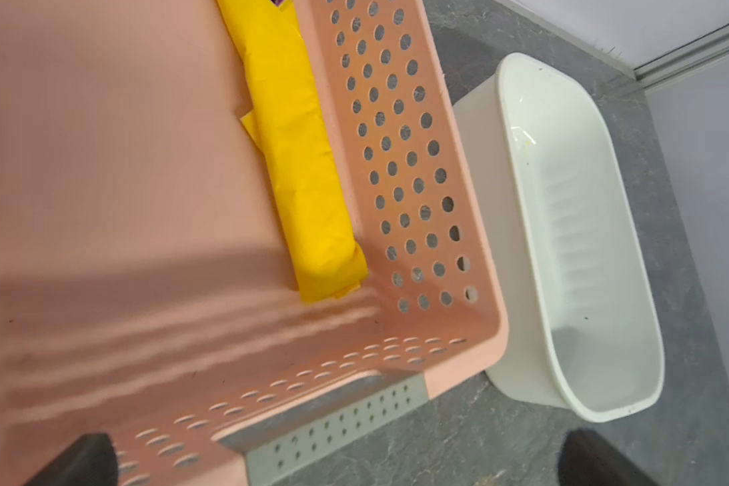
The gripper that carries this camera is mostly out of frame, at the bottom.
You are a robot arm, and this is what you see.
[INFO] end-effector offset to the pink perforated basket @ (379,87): 0.034m to the right, 0.025m up and 0.209m forward
